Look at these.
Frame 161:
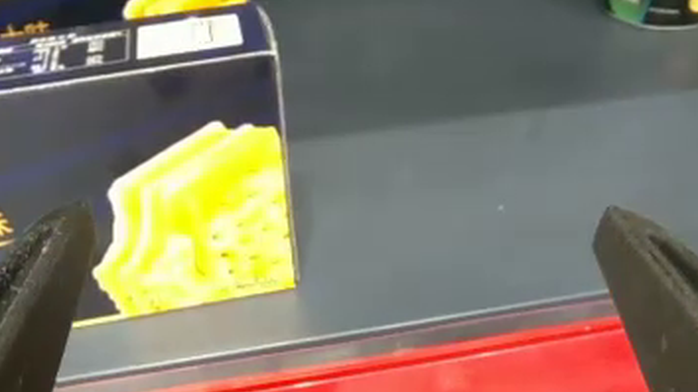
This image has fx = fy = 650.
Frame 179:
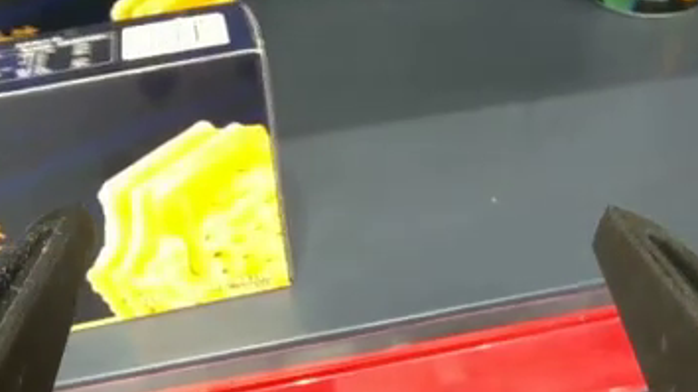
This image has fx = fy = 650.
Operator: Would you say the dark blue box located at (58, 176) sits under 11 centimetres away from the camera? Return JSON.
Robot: {"answer": false}
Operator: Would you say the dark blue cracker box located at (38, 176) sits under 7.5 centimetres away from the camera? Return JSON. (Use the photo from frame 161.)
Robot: {"answer": false}
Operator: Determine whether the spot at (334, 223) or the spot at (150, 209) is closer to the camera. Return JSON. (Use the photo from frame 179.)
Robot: {"answer": "spot at (150, 209)"}
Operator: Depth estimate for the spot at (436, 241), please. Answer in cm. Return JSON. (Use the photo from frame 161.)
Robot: {"answer_cm": 25.3}
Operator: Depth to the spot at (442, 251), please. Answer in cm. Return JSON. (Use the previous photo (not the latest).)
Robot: {"answer_cm": 24.9}
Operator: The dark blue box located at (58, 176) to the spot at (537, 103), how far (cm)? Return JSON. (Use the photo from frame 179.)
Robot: {"answer_cm": 22.9}
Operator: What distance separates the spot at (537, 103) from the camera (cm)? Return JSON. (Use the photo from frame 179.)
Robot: {"answer_cm": 32.8}
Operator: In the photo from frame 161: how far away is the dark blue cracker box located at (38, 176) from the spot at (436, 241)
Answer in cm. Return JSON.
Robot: {"answer_cm": 14.5}
